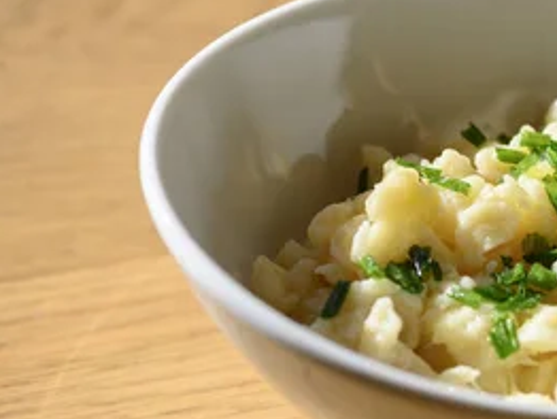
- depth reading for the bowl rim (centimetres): 39.0
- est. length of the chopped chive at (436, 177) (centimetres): 1.6
